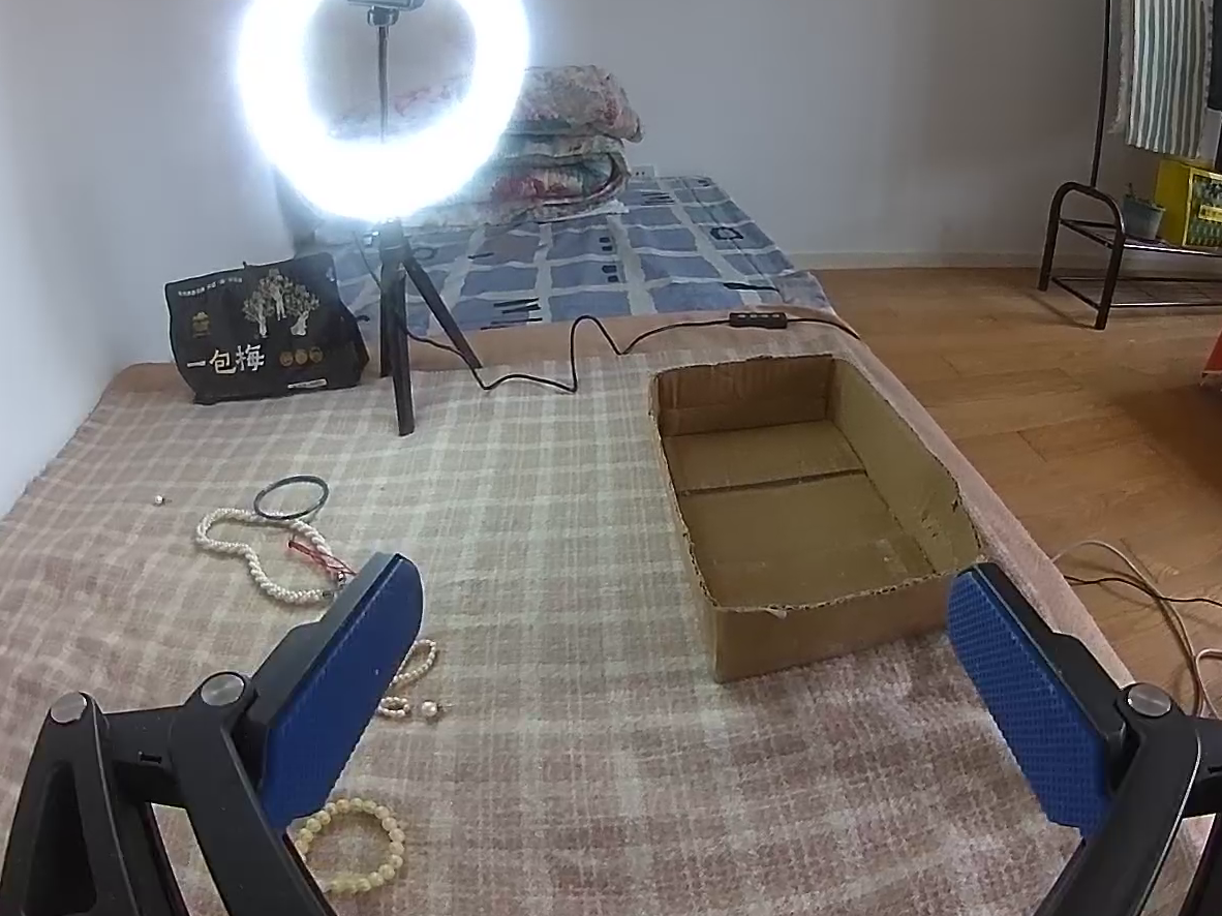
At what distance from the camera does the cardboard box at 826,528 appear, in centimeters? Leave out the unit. 43.0
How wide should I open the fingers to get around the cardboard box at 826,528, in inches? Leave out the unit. 7.2
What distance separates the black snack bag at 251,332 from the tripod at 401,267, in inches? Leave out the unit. 8.4
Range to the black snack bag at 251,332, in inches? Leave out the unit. 23.1
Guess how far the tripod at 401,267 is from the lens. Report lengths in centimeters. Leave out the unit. 56.7
